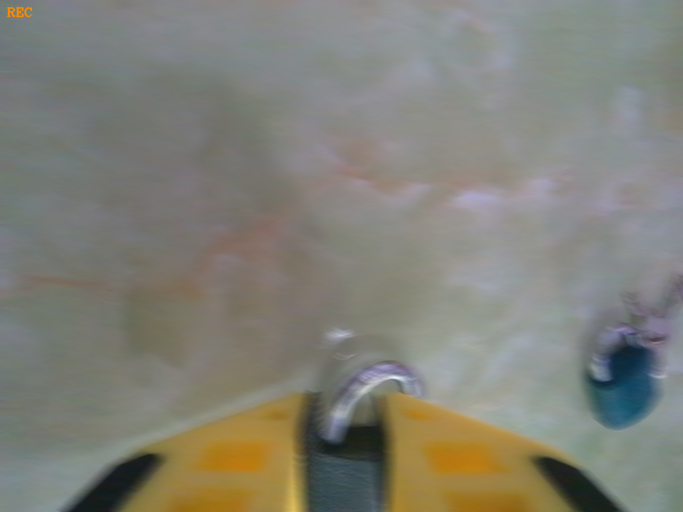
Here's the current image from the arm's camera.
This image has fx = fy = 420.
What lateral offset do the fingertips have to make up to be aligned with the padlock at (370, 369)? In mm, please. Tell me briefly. From here, 6 mm to the right.
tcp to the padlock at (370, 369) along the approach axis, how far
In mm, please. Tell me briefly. Estimated 11 mm.
